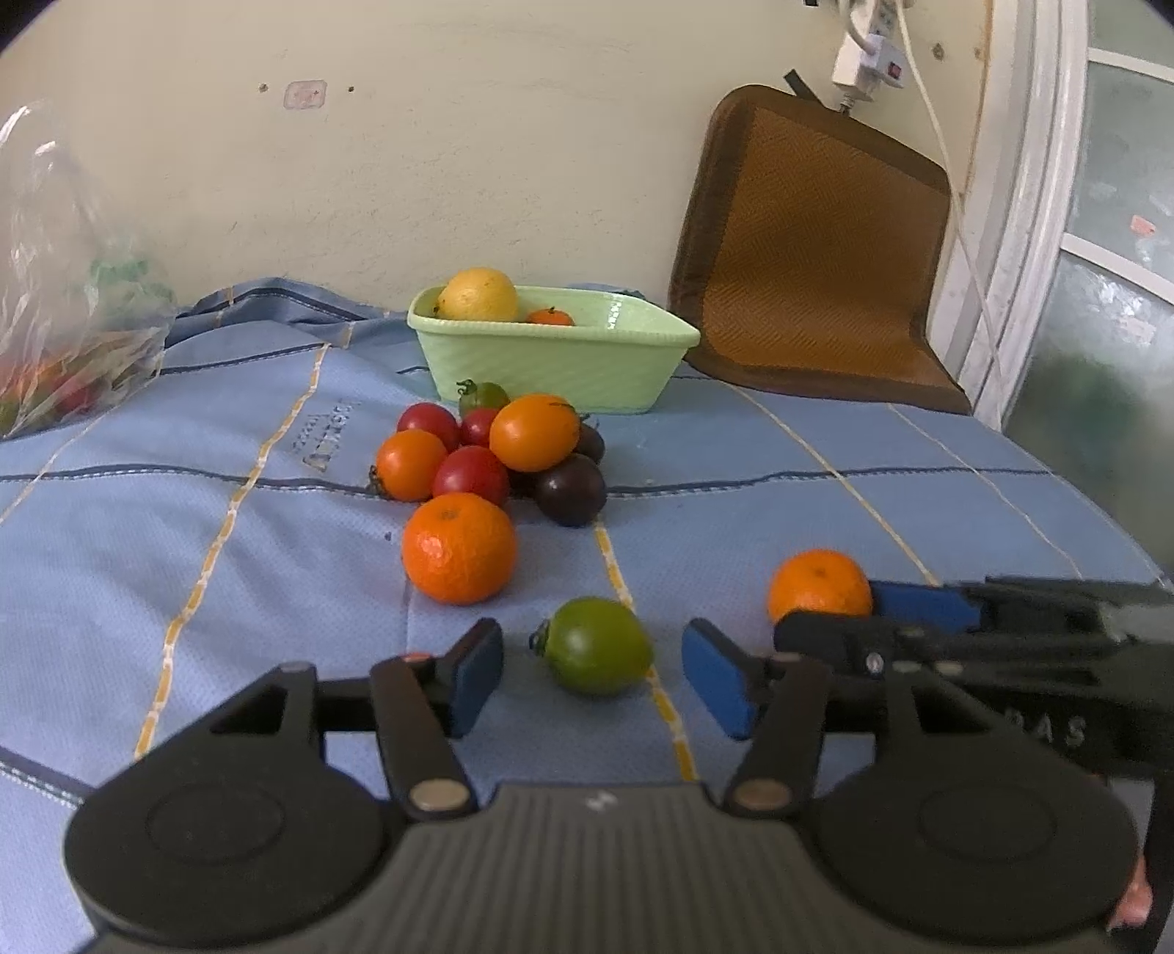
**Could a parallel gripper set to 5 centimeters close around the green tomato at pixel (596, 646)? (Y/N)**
Y

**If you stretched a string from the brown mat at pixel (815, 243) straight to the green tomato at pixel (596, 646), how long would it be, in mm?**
512 millimeters

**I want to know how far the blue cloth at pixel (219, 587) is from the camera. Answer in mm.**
161 millimeters

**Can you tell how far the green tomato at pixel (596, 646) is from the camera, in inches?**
5.7 inches

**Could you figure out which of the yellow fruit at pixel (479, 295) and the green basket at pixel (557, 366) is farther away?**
the yellow fruit

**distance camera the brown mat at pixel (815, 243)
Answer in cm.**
48.9 centimeters

